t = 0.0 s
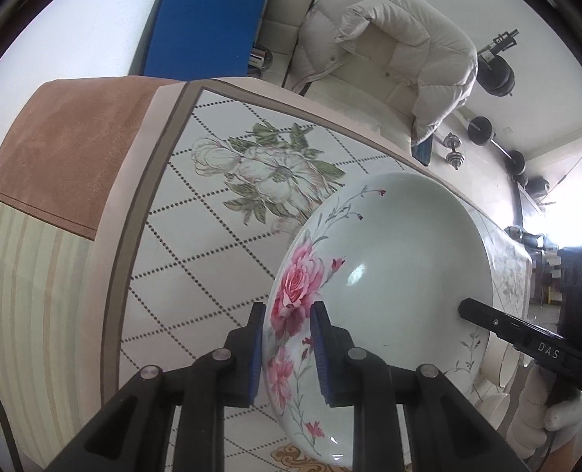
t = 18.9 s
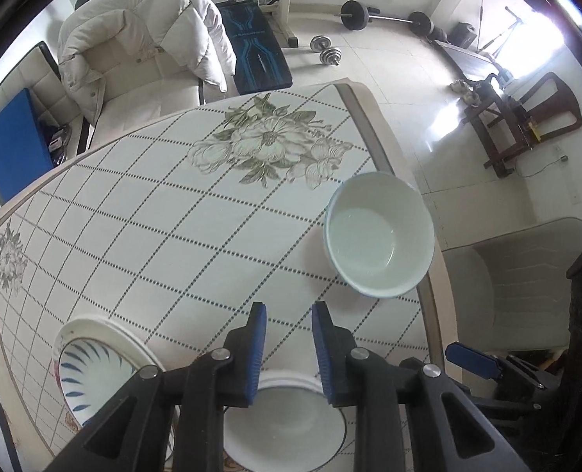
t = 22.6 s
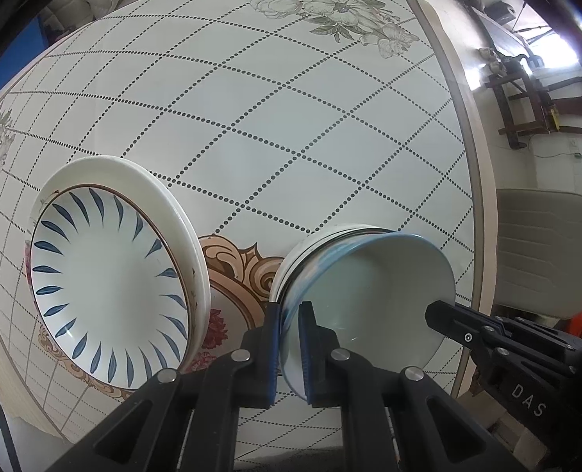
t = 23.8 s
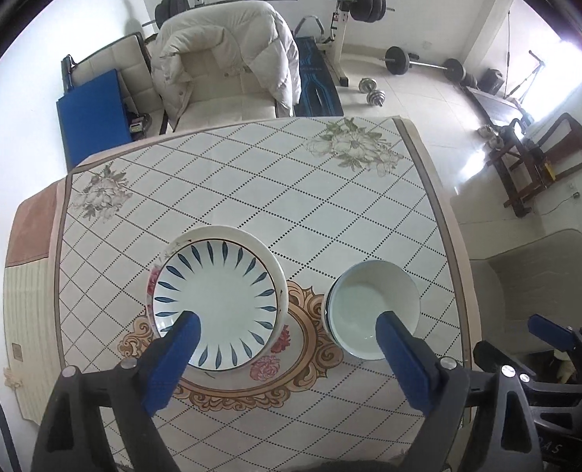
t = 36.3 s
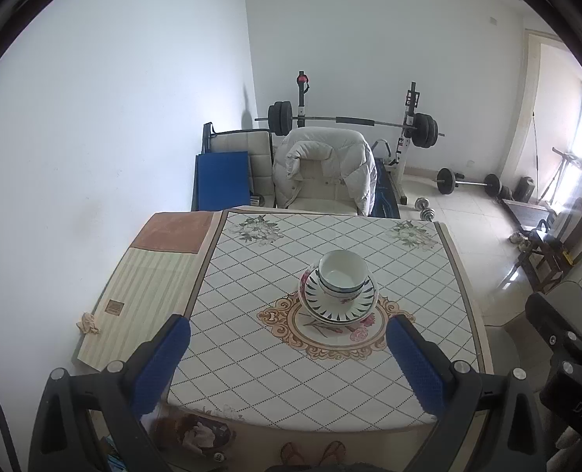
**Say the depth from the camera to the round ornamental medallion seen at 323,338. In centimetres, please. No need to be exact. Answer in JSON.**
{"result_cm": 53}

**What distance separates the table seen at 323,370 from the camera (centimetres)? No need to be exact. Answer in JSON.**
{"result_cm": 47}

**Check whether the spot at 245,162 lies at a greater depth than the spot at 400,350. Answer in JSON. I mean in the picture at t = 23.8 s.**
{"result": true}

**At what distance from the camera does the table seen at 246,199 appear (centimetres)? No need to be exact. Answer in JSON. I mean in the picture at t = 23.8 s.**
{"result_cm": 39}

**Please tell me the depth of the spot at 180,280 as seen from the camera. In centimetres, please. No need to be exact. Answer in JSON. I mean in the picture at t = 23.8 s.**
{"result_cm": 32}

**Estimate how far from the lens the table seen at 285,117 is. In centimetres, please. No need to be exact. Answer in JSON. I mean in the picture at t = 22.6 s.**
{"result_cm": 18}

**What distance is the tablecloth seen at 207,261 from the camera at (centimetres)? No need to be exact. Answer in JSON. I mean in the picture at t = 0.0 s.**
{"result_cm": 22}

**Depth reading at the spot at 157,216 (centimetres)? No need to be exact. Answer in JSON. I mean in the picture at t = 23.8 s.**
{"result_cm": 37}

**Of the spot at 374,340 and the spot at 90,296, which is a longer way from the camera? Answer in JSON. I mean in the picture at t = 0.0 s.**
{"result": "spot at 90,296"}

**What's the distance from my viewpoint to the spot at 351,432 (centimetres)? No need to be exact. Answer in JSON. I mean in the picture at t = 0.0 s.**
{"result_cm": 11}

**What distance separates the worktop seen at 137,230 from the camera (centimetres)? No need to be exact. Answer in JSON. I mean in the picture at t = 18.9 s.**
{"result_cm": 24}

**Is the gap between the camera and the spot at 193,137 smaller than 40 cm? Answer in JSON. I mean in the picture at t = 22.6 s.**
{"result": true}

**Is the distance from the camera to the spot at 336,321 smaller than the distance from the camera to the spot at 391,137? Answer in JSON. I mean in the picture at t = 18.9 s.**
{"result": true}

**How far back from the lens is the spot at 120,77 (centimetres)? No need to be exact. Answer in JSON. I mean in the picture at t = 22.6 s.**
{"result_cm": 15}

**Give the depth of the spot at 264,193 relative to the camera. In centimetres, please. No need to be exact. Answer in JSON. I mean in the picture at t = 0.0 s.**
{"result_cm": 24}

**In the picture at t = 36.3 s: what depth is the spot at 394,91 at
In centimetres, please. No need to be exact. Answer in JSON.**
{"result_cm": 186}

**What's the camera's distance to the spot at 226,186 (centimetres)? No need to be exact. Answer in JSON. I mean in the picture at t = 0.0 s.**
{"result_cm": 23}

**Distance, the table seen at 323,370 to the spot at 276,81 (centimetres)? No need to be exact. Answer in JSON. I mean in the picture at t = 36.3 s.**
{"result_cm": 236}

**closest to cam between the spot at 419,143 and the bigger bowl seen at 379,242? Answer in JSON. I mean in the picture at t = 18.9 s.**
{"result": "bigger bowl seen at 379,242"}

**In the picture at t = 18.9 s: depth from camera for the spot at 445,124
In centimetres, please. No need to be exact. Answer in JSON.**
{"result_cm": 122}

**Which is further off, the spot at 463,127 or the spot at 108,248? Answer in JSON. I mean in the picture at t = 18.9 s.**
{"result": "spot at 463,127"}

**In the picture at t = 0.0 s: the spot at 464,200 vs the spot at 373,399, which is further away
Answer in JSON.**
{"result": "spot at 464,200"}

